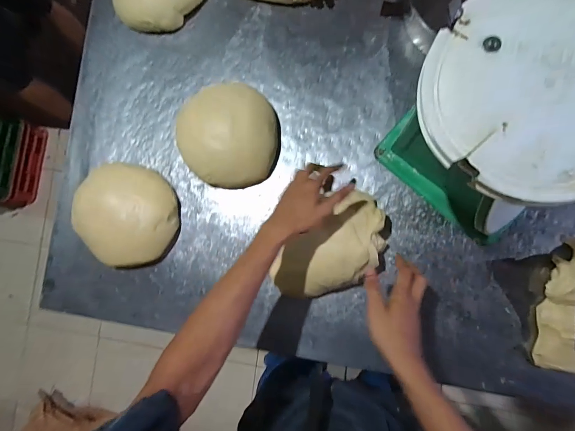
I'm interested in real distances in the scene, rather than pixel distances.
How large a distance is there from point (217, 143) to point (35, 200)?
151.7 centimetres

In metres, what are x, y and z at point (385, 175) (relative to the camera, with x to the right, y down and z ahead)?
(0.185, -0.075, 0.591)

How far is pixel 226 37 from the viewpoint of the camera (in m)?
0.666

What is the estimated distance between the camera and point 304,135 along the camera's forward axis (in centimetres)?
62.8

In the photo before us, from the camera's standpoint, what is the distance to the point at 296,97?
0.633 meters

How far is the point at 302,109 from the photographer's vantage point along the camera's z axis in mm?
629

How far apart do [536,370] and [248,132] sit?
65.7 centimetres

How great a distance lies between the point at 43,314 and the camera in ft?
4.755

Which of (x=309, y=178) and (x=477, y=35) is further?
(x=309, y=178)

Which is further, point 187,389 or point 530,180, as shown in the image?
point 187,389

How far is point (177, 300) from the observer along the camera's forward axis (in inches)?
24.55

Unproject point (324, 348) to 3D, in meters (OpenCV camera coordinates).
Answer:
(0.070, 0.247, 0.576)

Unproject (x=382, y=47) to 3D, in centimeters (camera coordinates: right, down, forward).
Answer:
(18.5, -32.4, 60.9)

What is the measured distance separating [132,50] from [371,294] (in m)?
0.700

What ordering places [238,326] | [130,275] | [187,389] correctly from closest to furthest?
[187,389]
[238,326]
[130,275]

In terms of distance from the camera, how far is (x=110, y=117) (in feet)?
2.229

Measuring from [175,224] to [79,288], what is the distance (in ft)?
0.844

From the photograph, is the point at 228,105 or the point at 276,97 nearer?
the point at 228,105

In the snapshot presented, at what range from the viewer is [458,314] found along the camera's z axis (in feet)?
1.838

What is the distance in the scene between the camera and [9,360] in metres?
1.353

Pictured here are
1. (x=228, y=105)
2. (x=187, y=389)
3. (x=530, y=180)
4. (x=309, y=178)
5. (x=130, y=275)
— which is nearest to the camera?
(x=530, y=180)

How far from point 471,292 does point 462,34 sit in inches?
16.78

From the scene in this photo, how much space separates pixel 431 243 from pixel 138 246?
21.41 inches
